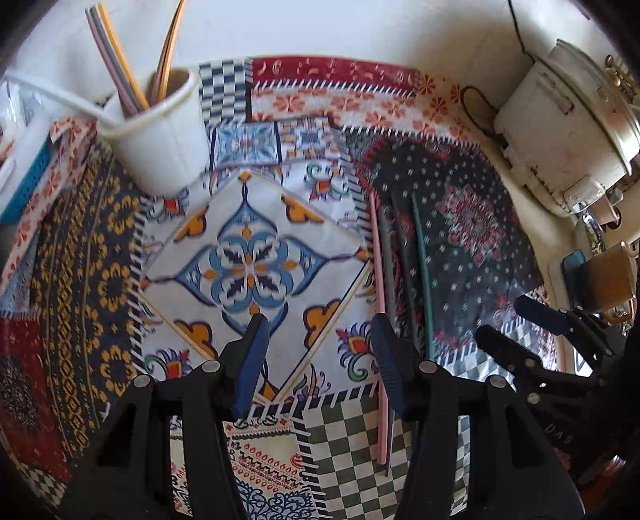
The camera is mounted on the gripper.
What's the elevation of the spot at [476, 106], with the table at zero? Its height is 31mm.
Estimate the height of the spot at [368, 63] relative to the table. It's 44mm up.
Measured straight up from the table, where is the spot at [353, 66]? Its height is 37mm.
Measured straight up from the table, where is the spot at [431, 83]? It's 36mm up.
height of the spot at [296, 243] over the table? It's 0mm up.
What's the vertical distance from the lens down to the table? It's 179mm up.
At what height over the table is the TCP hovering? I'd estimate 46mm.
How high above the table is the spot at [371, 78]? Its height is 21mm.
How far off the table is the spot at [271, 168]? It's 0mm up.
